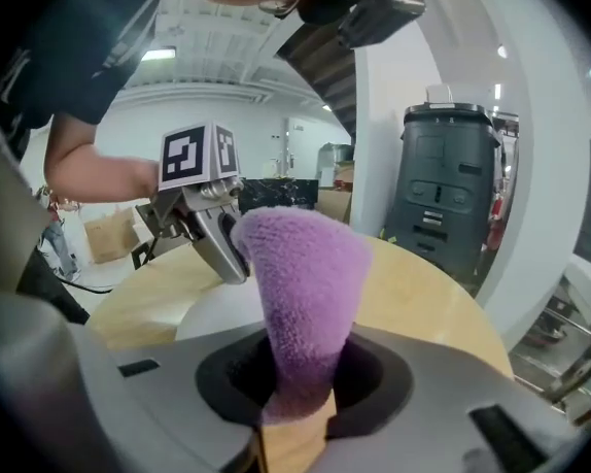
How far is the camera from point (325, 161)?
2.02 metres

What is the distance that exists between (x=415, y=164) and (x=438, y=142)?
17.1 cm

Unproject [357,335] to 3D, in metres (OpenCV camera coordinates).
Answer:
(0.034, 0.055, 0.072)

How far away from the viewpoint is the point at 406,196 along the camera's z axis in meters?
0.76

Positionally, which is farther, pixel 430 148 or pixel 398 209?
pixel 398 209

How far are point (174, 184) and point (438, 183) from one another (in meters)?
0.98

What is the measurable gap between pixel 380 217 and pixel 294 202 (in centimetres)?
67.1

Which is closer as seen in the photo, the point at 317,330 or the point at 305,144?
the point at 317,330

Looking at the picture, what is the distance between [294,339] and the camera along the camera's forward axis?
0.215 feet

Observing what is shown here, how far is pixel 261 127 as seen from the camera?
2.84m

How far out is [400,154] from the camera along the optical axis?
0.98m

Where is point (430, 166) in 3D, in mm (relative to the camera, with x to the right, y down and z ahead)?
(691, -370, 599)

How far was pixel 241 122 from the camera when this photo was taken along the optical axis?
263.2 cm

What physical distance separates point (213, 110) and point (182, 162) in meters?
3.46

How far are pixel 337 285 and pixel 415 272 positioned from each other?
0.832ft

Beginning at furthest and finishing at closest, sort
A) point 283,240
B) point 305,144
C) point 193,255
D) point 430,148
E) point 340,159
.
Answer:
point 305,144
point 340,159
point 430,148
point 193,255
point 283,240

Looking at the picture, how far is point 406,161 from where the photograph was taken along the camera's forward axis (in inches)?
28.56

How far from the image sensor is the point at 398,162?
3.280ft

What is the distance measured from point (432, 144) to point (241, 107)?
336.3cm

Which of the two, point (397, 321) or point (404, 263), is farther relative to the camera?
point (404, 263)

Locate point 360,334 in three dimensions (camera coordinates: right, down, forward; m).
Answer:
(0.036, 0.054, 0.073)

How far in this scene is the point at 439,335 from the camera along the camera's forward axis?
11.2 centimetres

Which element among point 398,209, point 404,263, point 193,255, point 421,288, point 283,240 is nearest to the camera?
point 283,240
